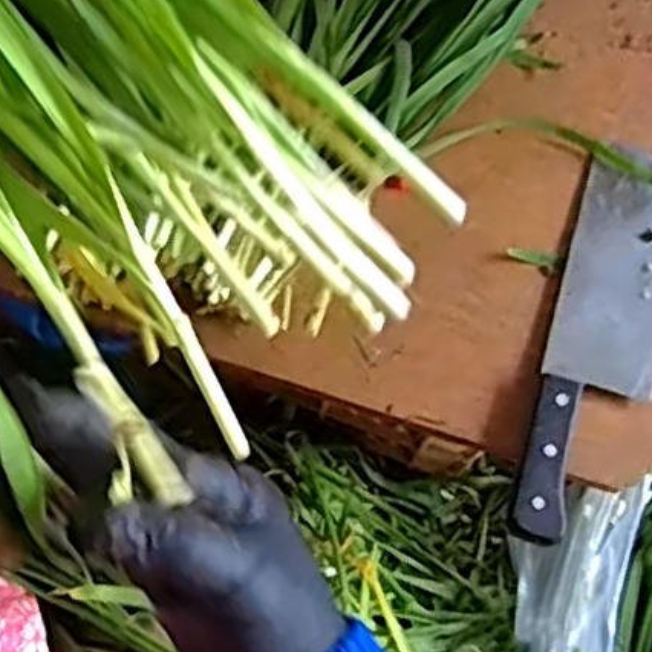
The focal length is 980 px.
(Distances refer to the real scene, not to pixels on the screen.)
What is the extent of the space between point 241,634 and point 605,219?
404mm

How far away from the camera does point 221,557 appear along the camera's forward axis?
313 millimetres

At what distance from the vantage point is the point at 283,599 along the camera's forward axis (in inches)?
12.92

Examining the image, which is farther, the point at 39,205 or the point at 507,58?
the point at 507,58

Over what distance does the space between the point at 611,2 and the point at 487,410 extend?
1.029 ft

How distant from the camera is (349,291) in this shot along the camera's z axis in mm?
347

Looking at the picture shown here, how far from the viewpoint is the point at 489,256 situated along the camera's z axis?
0.611m

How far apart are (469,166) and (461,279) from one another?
76 mm

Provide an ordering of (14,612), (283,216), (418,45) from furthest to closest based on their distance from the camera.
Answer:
(418,45), (14,612), (283,216)

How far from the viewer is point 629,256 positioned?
61.5cm

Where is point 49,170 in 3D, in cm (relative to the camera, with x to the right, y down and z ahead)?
(-8.9, -5.0, 31.4)

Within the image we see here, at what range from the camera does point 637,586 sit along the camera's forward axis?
26.79 inches

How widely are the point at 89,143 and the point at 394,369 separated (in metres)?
0.302

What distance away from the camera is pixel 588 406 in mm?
574

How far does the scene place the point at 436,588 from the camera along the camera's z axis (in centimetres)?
68.8

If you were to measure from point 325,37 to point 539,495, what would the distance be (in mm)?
292

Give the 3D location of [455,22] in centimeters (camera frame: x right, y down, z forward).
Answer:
(8.2, -19.3, 63.4)

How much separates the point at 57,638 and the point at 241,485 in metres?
0.314

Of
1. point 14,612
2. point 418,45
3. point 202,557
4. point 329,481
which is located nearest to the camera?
point 202,557

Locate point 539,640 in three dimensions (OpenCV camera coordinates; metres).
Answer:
(0.145, 0.214, 0.661)

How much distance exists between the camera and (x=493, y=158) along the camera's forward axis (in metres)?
0.629

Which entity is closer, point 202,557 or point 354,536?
point 202,557
